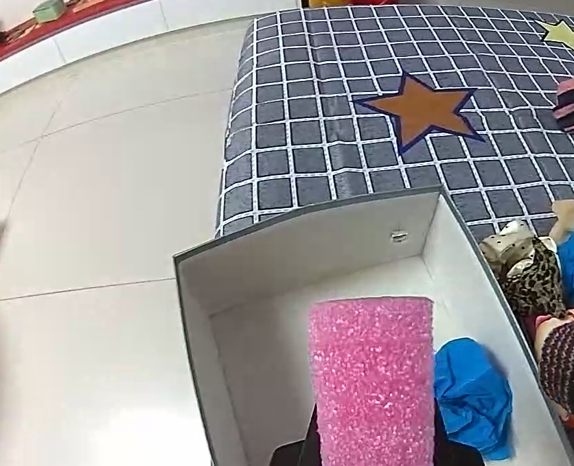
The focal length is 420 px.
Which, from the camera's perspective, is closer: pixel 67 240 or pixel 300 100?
pixel 300 100

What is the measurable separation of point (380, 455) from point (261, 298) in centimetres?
28.2

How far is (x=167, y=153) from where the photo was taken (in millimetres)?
1313

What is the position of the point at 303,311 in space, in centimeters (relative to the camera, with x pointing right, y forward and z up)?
(1.3, 34.8, -6.5)

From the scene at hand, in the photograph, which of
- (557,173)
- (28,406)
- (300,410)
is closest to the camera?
(300,410)

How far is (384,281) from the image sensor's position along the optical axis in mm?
354

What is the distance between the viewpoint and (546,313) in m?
0.26

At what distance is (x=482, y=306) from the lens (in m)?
0.27

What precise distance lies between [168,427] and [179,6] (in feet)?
5.07

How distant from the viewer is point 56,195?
1.31m

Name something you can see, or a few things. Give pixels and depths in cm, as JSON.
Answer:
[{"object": "floor tiles", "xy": [95, 221], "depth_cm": 121.3}]

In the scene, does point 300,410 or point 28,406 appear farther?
point 28,406

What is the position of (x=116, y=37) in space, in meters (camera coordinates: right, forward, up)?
(-0.796, 1.650, 0.892)

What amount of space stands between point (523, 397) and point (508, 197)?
0.23 m

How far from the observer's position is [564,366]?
14.0 centimetres

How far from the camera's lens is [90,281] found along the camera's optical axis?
3.606 feet

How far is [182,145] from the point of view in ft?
4.33

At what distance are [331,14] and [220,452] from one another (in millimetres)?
646
